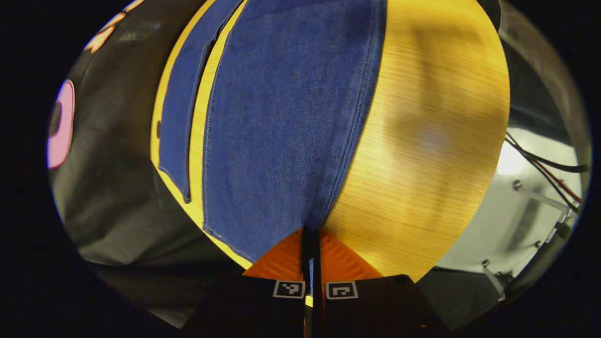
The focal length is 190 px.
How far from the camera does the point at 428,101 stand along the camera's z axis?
8.7 cm

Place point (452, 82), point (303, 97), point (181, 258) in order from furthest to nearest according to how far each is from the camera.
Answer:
point (181, 258) → point (303, 97) → point (452, 82)

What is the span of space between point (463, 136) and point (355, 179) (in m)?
0.08

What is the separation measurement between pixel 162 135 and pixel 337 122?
44.0 cm

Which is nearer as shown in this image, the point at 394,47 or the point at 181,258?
the point at 394,47

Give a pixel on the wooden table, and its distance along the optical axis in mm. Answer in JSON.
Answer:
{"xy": [437, 122], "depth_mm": 87}

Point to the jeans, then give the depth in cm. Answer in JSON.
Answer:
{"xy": [289, 99], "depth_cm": 13.8}

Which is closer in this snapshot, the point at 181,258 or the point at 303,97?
the point at 303,97

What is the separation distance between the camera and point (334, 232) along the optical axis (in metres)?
0.14

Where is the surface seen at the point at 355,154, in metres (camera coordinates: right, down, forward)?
(0.038, -0.011, 0.120)

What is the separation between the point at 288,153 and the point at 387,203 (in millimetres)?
88

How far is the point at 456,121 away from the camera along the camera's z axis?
79 mm

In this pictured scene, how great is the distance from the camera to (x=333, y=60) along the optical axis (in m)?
0.11

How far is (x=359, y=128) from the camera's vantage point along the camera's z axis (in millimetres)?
114

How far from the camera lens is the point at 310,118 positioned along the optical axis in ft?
0.43

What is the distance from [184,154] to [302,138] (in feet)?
0.81

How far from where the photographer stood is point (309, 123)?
0.13m

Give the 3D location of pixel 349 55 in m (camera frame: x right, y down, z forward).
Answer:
(0.033, -0.092, 0.104)

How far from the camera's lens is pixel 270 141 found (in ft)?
0.51
